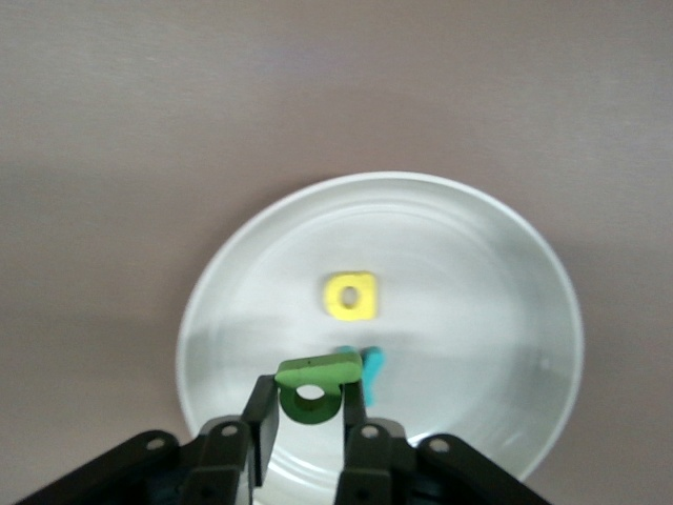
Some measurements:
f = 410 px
Operator: how far behind the point at (103, 17), depth-wise, is the point at (149, 395) (cm)? Just the number.
Robot: 4.2
Operator: how far behind the point at (406, 475), depth-wise, is the point at (621, 256) (cm)? Just the number.
Robot: 11.2
Operator: Checking: how far is the point at (98, 122) from my camera right now (cm)? Just the number.
Robot: 19.0
Operator: Let me know the depth of the point at (27, 326). [cm] Just the number.
Robot: 21.0
Operator: How far is the beige plate at (494, 305) from where the picture was taken (cm)? Just the number.
Robot: 21.5
